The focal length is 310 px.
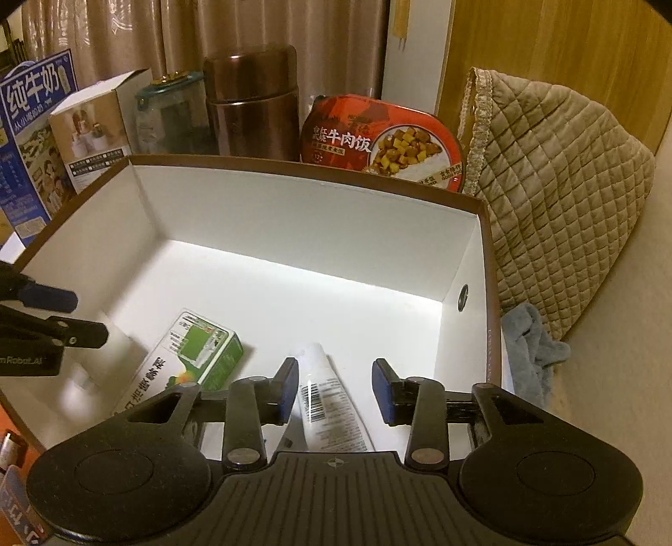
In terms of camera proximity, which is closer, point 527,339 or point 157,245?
point 157,245

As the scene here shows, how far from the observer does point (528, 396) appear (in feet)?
1.260

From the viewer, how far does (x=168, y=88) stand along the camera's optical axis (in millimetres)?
289

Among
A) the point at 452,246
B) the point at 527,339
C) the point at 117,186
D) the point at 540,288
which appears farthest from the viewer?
the point at 540,288

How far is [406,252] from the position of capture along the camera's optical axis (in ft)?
0.832

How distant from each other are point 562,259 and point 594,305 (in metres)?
0.245

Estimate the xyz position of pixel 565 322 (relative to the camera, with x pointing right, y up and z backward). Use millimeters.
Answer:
(521, -72, -571)

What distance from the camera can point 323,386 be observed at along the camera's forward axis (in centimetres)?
21.0

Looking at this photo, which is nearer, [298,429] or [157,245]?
[298,429]

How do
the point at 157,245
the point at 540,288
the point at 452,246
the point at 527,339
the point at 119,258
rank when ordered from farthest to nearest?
the point at 540,288 > the point at 527,339 > the point at 157,245 > the point at 119,258 > the point at 452,246

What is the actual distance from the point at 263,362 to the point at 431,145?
276 mm

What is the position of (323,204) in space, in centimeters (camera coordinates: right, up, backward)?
(-1.0, 6.8, -24.2)

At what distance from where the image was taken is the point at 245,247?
0.309 meters

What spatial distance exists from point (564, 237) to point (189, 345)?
57.8 centimetres

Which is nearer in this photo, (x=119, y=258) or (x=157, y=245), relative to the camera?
(x=119, y=258)

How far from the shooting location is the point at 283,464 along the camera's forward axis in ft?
0.180

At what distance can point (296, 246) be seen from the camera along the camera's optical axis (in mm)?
287

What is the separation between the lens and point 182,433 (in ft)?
0.204

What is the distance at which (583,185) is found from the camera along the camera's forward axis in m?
0.373

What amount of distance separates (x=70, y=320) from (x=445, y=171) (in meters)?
0.360

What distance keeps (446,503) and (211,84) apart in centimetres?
39.3

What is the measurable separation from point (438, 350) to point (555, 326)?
0.531m

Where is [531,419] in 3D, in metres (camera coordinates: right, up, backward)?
(0.052, -0.034, -0.066)
